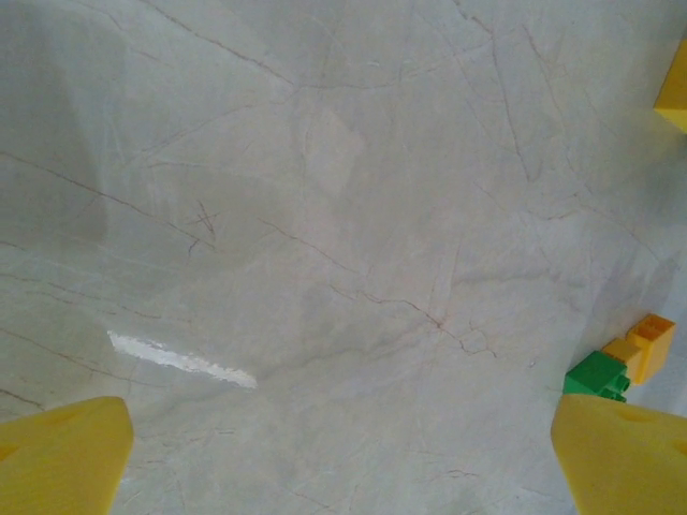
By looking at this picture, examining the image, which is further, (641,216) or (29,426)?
(641,216)

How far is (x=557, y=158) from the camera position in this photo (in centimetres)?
17.1

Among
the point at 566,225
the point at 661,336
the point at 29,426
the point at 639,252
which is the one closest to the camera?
the point at 29,426

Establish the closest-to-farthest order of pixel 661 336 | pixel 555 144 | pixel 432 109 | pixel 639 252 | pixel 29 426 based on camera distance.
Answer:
pixel 29 426, pixel 432 109, pixel 555 144, pixel 639 252, pixel 661 336

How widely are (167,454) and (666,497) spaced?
114 millimetres

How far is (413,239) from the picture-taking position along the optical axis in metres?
0.14

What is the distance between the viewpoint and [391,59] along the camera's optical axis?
114mm

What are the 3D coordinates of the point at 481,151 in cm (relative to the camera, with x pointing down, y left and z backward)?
(-3.7, -5.0, -14.5)

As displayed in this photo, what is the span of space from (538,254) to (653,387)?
27.5cm

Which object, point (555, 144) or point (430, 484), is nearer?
point (555, 144)

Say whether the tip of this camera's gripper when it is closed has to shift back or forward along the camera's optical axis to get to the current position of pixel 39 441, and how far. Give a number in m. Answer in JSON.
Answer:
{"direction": "back", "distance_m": 0.023}

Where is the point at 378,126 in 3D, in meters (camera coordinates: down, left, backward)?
(-0.038, -0.012, -0.119)

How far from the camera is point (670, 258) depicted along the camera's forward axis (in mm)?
277

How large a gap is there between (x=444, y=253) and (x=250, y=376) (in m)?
0.08

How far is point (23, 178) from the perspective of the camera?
8.0 centimetres

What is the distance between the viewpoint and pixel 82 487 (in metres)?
0.08

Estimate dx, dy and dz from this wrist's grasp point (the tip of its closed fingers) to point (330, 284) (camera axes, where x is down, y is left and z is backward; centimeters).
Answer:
(-2.7, 0.3, -3.7)

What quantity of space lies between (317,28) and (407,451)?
167 millimetres

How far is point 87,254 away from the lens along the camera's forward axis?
90 mm

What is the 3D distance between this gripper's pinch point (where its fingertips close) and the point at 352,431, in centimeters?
7.4

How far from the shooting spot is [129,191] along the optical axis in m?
0.09

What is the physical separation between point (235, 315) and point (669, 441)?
0.10 meters

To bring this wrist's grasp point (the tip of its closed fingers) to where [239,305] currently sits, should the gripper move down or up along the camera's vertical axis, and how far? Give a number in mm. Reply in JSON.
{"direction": "up", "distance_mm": 23}

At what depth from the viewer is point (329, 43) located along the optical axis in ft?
0.34

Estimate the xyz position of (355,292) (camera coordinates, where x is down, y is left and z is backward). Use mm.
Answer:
(11, -6, -136)

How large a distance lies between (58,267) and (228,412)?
6.3 centimetres
